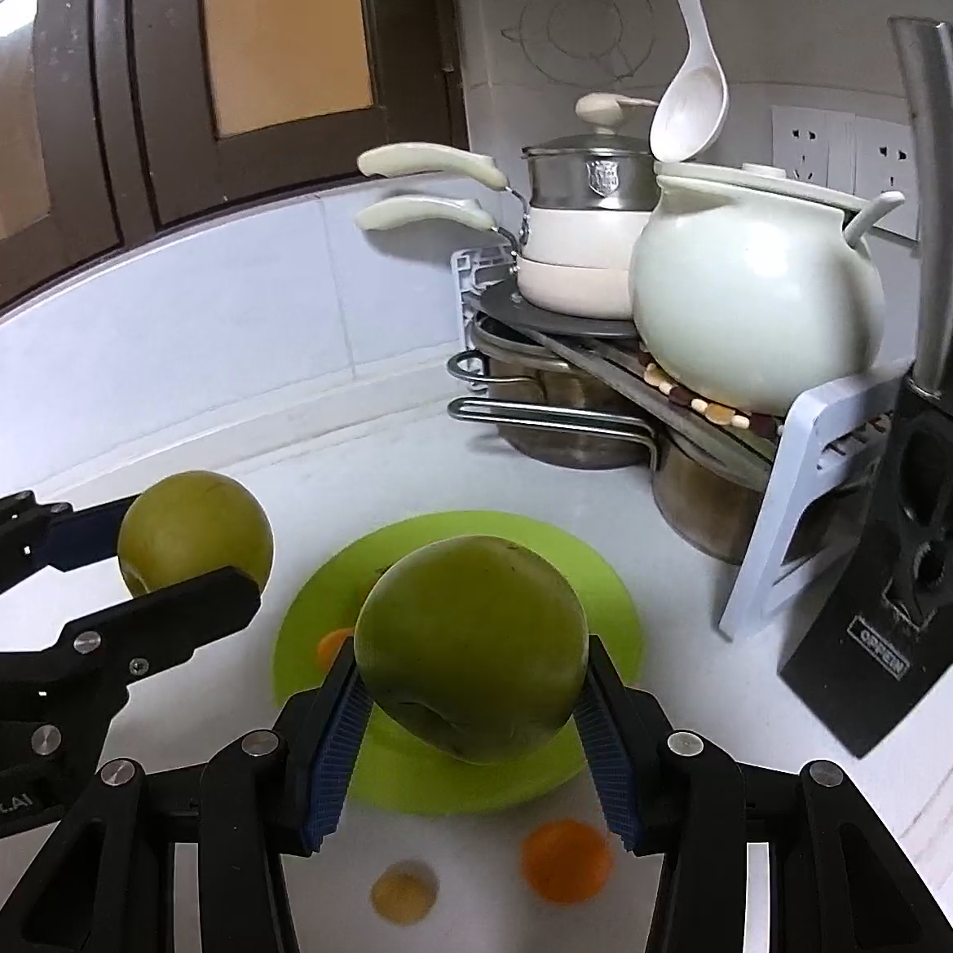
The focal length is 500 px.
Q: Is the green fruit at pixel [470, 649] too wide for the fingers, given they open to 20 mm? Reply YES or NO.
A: YES
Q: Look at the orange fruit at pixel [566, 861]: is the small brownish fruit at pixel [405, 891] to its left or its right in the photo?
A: left
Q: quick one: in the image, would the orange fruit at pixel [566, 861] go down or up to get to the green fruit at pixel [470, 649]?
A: up
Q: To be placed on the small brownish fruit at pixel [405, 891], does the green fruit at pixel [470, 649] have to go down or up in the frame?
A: down
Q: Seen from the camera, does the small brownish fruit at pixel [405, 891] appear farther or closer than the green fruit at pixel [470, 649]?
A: farther
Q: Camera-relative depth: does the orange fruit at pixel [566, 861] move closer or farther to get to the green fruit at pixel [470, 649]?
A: closer
